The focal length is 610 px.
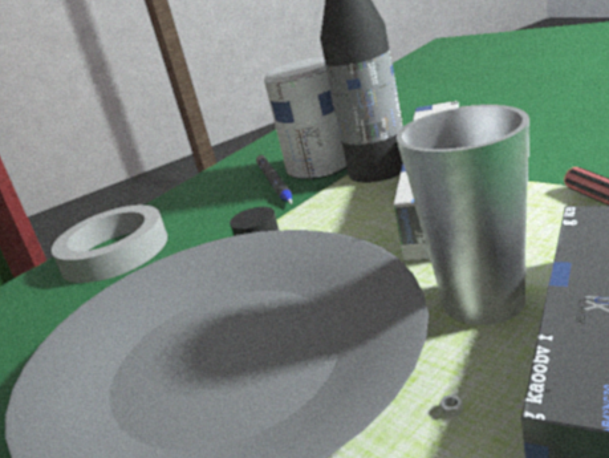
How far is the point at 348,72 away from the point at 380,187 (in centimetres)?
11.0

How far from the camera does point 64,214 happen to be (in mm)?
2755

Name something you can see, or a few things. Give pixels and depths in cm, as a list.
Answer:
- can (305, 118): 59.1 cm
- box (599, 364): 26.5 cm
- cup (473, 206): 32.2 cm

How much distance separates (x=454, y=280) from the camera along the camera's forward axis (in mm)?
355

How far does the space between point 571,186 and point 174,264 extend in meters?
0.312

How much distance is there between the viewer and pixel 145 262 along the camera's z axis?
1.770 feet

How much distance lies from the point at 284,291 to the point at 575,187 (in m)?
0.234

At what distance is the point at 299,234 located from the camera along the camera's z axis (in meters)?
0.468

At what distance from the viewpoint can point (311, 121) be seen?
592 mm

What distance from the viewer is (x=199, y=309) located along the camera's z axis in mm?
438

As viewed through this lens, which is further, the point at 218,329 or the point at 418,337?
the point at 218,329

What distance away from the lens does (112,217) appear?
1.961 ft

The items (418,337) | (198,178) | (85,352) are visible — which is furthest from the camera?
(198,178)

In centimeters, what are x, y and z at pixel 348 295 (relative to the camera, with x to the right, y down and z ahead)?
(2.8, 4.3, 40.4)

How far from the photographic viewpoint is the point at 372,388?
31.1cm

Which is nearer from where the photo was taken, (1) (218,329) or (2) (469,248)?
(2) (469,248)

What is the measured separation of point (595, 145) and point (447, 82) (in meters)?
0.309

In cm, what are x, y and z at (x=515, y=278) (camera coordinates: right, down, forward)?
(11.8, 2.7, 35.2)
